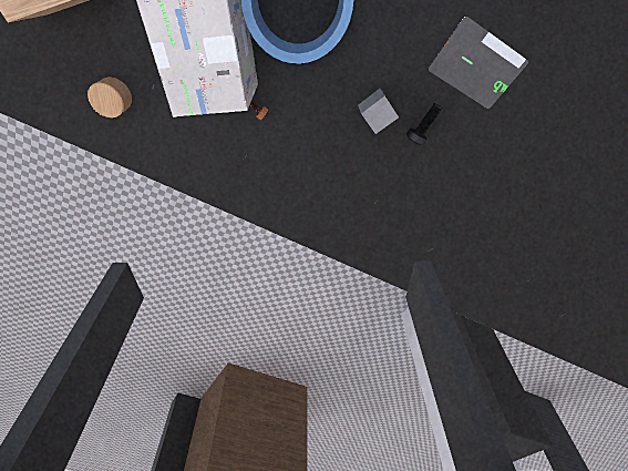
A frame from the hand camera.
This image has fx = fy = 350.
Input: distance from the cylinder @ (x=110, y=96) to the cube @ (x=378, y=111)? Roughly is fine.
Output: 28 cm
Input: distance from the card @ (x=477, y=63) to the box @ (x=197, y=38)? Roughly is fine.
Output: 27 cm
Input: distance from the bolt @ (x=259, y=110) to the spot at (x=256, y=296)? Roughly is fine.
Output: 152 cm
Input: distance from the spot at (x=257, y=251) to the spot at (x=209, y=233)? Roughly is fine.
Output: 23 cm
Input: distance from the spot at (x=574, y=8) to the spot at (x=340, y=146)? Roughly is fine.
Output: 25 cm
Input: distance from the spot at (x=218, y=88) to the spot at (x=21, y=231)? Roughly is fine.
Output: 176 cm
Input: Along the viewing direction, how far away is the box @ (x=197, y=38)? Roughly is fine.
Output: 26 cm
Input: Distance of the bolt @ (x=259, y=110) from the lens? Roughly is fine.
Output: 37 cm
